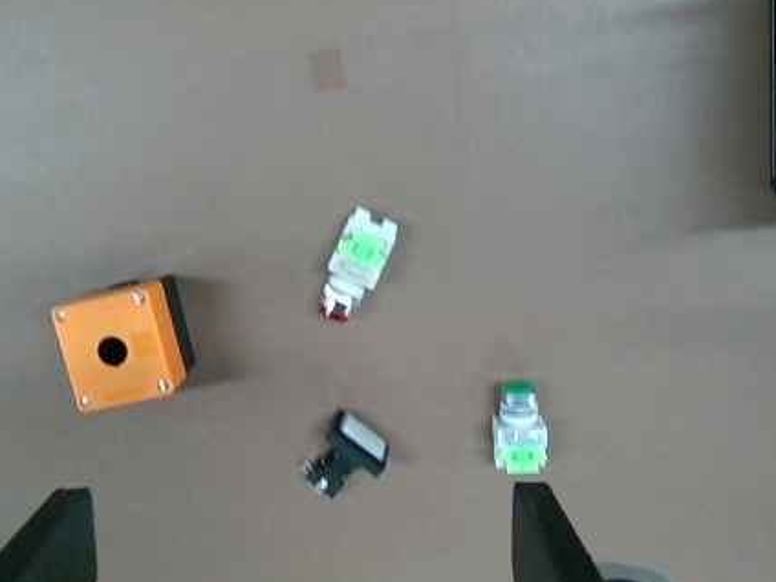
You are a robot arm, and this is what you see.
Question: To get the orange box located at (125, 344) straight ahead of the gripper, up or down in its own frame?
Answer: down

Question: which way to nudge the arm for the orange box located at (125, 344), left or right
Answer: left

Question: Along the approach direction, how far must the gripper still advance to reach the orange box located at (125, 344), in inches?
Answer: 13.2 in

